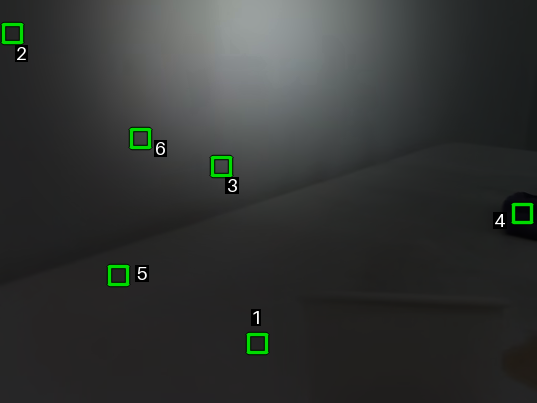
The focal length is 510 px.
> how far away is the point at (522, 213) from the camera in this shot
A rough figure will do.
489mm
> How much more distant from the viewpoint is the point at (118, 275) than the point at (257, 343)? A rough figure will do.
96mm
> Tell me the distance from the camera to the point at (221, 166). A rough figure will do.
563mm
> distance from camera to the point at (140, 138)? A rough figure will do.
482mm
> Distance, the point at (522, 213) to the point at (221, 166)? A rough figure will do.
304mm
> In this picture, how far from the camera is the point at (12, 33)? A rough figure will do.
382mm
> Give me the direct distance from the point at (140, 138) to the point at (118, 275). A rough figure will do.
137mm
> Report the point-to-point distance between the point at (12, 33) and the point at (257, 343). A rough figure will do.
287mm
